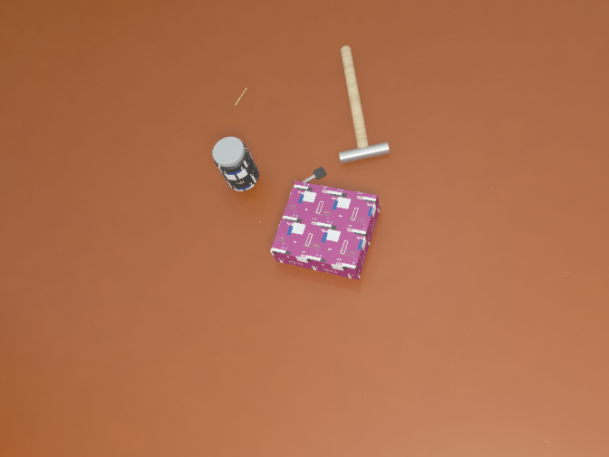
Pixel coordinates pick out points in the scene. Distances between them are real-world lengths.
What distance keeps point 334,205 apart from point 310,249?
0.366ft

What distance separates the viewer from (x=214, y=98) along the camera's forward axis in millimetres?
1608

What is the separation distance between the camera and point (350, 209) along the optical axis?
4.316ft

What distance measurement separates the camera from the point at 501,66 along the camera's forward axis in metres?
1.461

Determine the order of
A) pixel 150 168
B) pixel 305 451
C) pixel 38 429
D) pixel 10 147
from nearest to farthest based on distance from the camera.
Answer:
pixel 305 451 < pixel 38 429 < pixel 150 168 < pixel 10 147

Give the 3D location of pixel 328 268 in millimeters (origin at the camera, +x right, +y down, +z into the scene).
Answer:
(49, 83, 1300)

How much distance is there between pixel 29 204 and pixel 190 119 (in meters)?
0.474

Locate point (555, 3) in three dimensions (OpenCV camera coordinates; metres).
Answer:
(0.590, -0.532, 1.507)

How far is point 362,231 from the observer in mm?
1287

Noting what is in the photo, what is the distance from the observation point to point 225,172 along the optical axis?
4.556 ft

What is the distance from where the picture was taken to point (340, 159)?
1.417 meters

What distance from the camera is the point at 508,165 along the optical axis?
1348 mm

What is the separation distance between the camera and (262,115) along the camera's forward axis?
154.9 cm

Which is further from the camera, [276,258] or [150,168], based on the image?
[150,168]

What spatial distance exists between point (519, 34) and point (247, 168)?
710 mm

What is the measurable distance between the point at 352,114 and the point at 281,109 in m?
0.190

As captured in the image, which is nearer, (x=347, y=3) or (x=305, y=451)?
(x=305, y=451)

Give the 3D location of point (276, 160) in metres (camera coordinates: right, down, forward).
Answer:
(-0.066, -0.162, 1.481)

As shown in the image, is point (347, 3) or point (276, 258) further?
point (347, 3)

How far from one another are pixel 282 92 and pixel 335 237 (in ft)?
1.527

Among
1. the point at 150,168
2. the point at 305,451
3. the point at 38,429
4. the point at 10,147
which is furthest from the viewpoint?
the point at 10,147

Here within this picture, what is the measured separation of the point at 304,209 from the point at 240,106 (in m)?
0.395

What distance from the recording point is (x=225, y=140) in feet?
4.545
